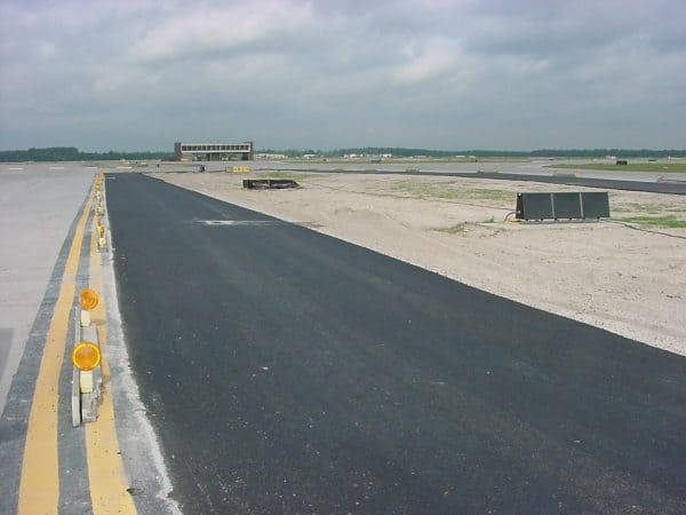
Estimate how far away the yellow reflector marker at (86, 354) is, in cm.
493.8
